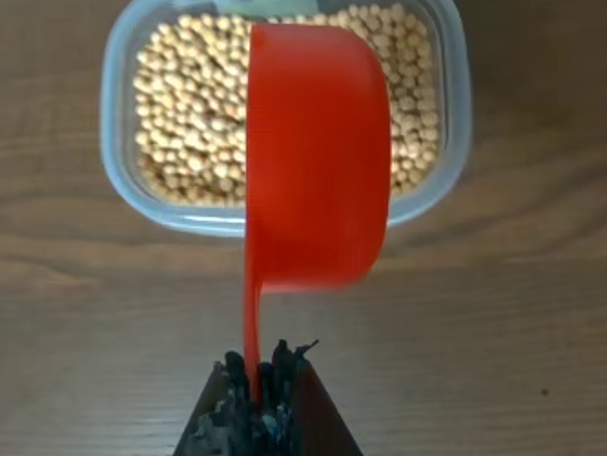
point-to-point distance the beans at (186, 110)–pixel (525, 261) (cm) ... 18.2
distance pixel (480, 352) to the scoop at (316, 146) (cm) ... 22.9
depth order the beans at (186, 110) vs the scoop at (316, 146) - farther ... beans
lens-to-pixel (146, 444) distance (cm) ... 31.6
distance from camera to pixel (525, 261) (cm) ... 30.6
